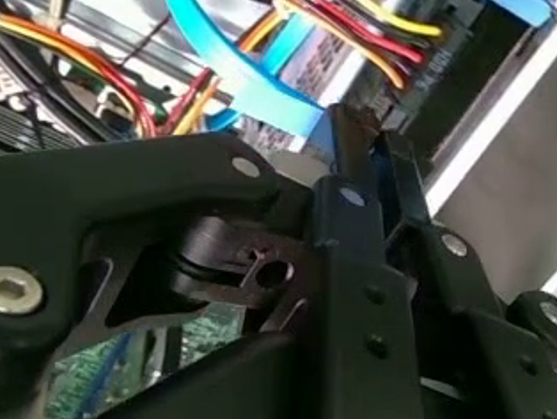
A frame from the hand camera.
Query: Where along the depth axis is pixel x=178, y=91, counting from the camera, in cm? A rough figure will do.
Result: approximately 34 cm
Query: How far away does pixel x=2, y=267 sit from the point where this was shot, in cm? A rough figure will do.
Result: approximately 7 cm
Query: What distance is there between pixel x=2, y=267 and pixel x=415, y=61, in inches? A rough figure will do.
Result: approximately 5 in
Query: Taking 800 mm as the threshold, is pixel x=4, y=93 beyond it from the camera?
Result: no
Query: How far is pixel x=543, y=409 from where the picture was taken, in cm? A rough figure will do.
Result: approximately 8 cm
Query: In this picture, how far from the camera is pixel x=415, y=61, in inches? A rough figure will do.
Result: approximately 7 in
